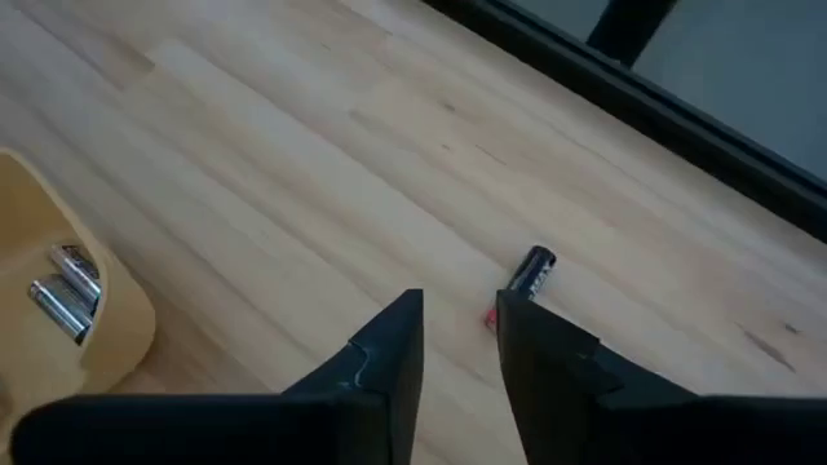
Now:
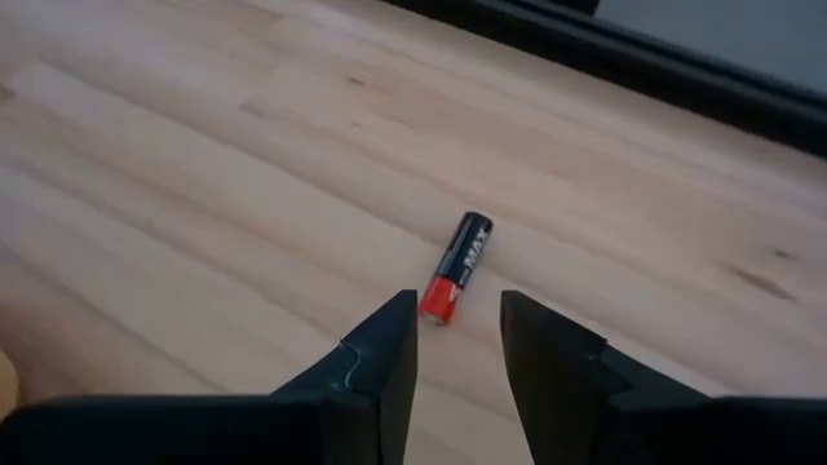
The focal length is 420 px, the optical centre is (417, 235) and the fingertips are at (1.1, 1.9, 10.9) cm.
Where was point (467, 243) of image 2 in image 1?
[534, 273]
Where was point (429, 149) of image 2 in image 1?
[507, 181]
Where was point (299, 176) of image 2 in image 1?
[394, 185]
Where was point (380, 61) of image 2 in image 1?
[473, 92]
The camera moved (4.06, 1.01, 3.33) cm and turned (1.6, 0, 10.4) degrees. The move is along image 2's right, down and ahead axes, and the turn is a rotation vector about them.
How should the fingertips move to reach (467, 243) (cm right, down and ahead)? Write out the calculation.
Match in image 1: (534, 273)
Lens distortion: small
With the camera's turn undone = (534, 273) rotated by (-1.6, 0, -10.4) degrees = (540, 263)
Shift in x = 540 − 467 = 73 px
Pixels from centre = 540 − 417 = 123 px
Depth = (focal length × move right − pixels from centre × move ahead) ÷ shift = (420 × 4.06 − 123 × 3.33) ÷ 73 = (1705.2 − 409.59) ÷ 73 = 1295.61 ÷ 73 = 17.7 cm
Right of the camera = (x − centre x) × depth ÷ focal length = (467 − 417) × 17.7 ÷ 420 = 2.1 cm
Down from the camera = (y − centre y) × depth ÷ focal length = (243 − 235) × 17.7 ÷ 420 = 0.3 cm
From the fingertips = (right, down, depth) − fingertips = (2.1, 0.3, 17.7) − (1.1, 1.9, 10.9) = (1.0, -1.6, 6.8) cm
Would the fingertips close on that exact spot? no
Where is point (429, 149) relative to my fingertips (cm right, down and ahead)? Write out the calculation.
Match in image 1: (507, 181)
Lens distortion: small
With the camera's turn undone = (507, 181) rotated by (-1.6, 0, -10.4) degrees = (497, 178)
Shift in x = 497 − 429 = 68 px
Pixels from centre = 497 − 417 = 80 px
Depth = (focal length × move right − pixels from centre × move ahead) ÷ shift = (420 × 4.06 − 80 × 3.33) ÷ 68 = (1705.2 − 266.4) ÷ 68 = 1438.8 ÷ 68 = 21.2 cm
Right of the camera = (x − centre x) × depth ÷ focal length = (429 − 417) × 21.2 ÷ 420 = 0.6 cm
Down from the camera = (y − centre y) × depth ÷ focal length = (149 − 235) × 21.2 ÷ 420 = -4.3 cm
From the fingertips = (right, down, depth) − fingertips = (0.6, -4.3, 21.2) − (1.1, 1.9, 10.9) = (-0.5, -6.2, 10.3) cm
Would the fingertips close on that exact spot? no
